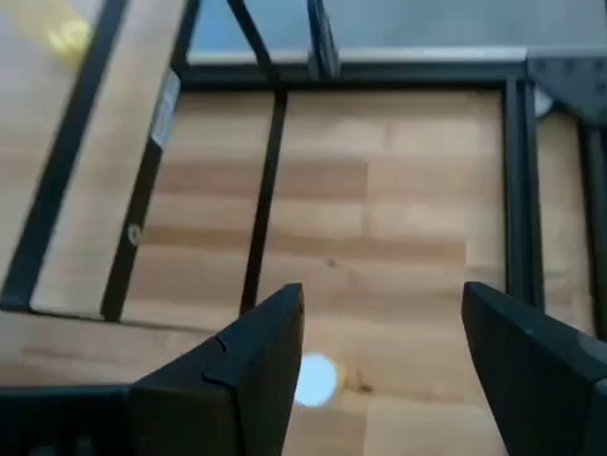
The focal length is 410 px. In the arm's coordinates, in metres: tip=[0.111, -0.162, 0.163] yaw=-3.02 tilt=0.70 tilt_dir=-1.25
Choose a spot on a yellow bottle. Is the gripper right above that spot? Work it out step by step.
Yellow bottle: pixel (46, 19)
Where the gripper would land: (412, 339)
Error right in the image ≈ -0.172 m
Error up in the image ≈ 0.148 m
Image right, in the arm's axes = (cos(yaw), sin(yaw)) = (cos(-3.02), sin(-3.02)) = (-0.993, -0.121)
Image up, in the arm's axes = (-sin(yaw), cos(yaw)) = (0.121, -0.993)
Move = error right * image right + error up * image up = -0.172 * (-0.993, -0.121) + 0.148 * (0.121, -0.993) = (0.189, -0.126) m
Target = tip + move = (0.111, -0.162) + (0.189, -0.126) = (0.300, -0.288) m
Distance to move = sqrt(0.189^2 + (-0.126)^2) = 0.227 m
Lined up (within 0.02 m)? 0.227 >= 0.02, so no
